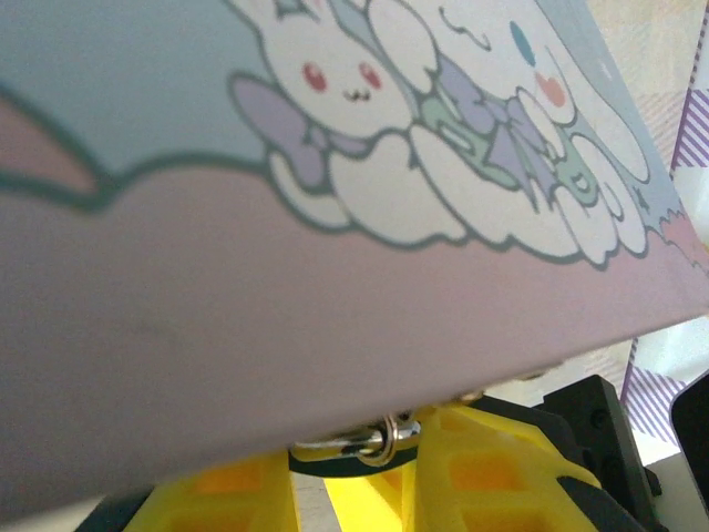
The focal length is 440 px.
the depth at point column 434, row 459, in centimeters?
It's roughly 6.9 centimeters from the lens.

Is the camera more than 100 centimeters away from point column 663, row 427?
no

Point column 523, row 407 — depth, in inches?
The depth is 5.3 inches.

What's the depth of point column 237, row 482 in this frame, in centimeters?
Somewhere near 6.2 centimeters.

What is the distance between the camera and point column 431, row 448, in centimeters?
I'd say 7.1 centimeters.

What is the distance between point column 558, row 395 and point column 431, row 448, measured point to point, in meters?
0.112 meters or so.

